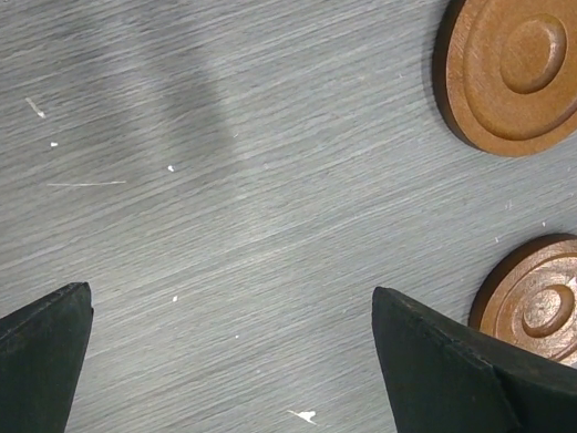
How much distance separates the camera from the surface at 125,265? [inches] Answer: Approximately 9.6 inches
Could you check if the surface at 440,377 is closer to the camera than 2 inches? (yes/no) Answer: No
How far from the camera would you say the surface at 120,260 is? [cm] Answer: Approximately 24.2 centimetres
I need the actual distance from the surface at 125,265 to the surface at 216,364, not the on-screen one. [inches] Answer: Approximately 3.3 inches
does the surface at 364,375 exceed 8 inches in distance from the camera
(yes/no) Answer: Yes
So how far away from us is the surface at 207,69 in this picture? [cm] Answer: Approximately 22.7 centimetres
